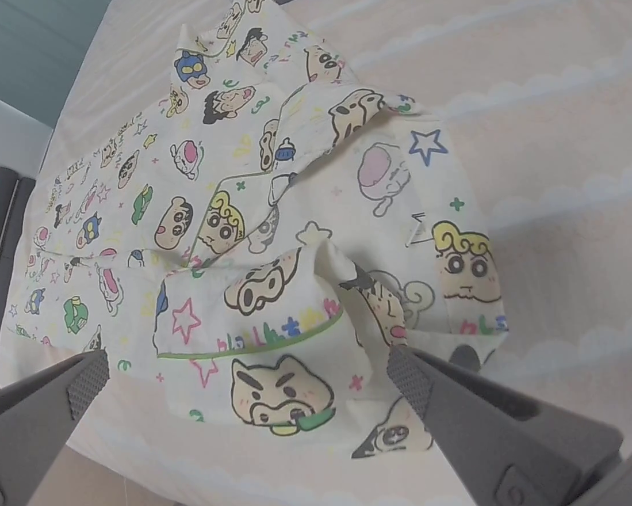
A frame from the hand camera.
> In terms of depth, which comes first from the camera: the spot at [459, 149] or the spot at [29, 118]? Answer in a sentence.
Between the spot at [459, 149] and the spot at [29, 118], the one that comes first in depth is the spot at [459, 149].
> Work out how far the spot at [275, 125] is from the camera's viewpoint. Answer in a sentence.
From the viewpoint of this photo, the spot at [275, 125] is 8.9 inches away.
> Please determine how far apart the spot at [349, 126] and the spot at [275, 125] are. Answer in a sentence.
The spot at [275, 125] lies at a distance from the spot at [349, 126] of about 2.9 inches.
